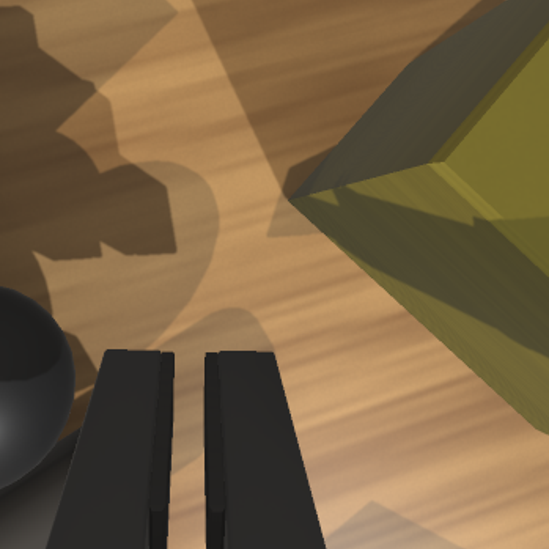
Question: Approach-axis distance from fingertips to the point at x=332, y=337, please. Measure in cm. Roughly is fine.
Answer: Roughly 4 cm.

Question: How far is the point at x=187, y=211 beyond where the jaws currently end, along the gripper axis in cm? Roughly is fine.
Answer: That'd be 5 cm.

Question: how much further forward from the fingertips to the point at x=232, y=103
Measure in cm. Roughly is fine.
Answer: Looks like 6 cm.

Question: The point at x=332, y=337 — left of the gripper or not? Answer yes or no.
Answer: No.

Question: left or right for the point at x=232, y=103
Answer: That's right.

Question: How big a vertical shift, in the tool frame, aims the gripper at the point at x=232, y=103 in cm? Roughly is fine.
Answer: 4 cm up.

